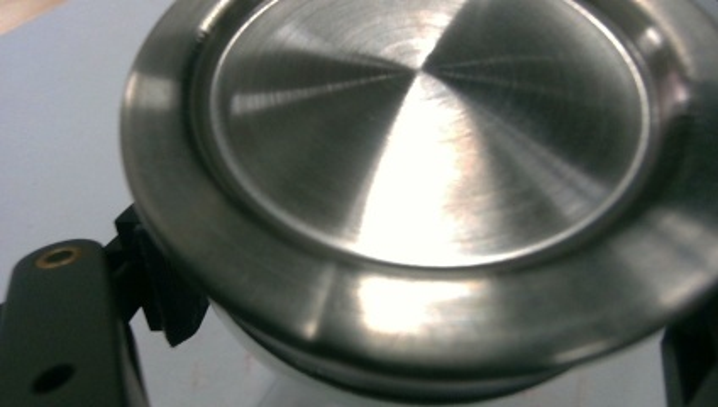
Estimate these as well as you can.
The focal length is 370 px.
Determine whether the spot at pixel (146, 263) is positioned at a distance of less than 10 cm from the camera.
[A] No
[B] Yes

B

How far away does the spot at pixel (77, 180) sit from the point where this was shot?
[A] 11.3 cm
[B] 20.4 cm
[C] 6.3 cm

B

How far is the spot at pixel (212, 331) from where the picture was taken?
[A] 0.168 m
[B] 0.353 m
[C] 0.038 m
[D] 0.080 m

A

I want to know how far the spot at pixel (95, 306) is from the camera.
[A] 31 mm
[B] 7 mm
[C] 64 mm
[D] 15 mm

C

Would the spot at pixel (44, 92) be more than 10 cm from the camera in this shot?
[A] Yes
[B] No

A

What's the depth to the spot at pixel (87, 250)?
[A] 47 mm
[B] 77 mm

B

